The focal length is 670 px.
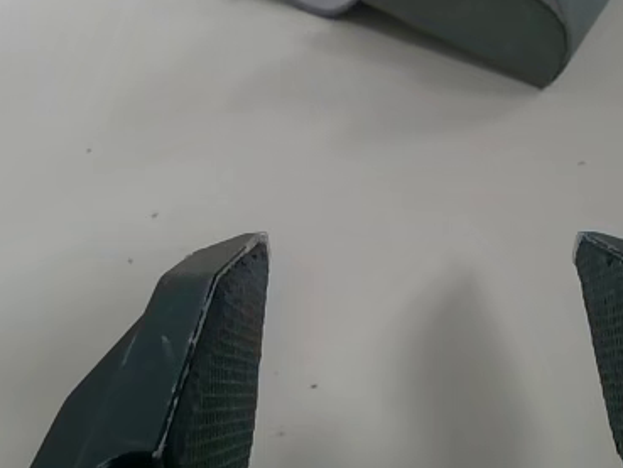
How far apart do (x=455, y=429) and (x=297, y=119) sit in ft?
0.281

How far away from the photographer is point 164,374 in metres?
0.067

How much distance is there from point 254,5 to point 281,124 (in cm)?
4.7

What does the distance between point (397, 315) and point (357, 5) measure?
0.095m

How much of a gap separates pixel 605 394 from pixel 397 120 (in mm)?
86

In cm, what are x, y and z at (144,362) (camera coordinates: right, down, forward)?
(-1.7, 1.3, 6.9)

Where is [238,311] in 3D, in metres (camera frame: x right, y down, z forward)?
(-0.009, 0.010, 0.087)

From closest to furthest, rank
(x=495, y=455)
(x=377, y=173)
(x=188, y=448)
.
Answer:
(x=188, y=448) → (x=495, y=455) → (x=377, y=173)

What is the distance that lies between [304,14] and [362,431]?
0.118 meters

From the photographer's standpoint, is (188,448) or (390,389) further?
(390,389)

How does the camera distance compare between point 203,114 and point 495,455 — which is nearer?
point 495,455

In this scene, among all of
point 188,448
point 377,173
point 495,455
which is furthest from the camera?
point 377,173

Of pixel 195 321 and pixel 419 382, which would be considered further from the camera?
pixel 419 382

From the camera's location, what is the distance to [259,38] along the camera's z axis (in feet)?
0.608

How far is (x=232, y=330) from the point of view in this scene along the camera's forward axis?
3.28 inches

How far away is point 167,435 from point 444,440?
2.67 inches

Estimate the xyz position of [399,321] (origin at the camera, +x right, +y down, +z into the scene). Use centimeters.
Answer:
(1.7, 1.7, 13.1)

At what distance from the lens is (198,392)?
0.230 ft

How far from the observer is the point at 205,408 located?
0.234ft

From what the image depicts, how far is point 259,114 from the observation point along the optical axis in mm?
171

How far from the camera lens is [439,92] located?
0.534 feet

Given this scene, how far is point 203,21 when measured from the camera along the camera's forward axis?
0.194 m

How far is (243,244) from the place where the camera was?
0.317ft
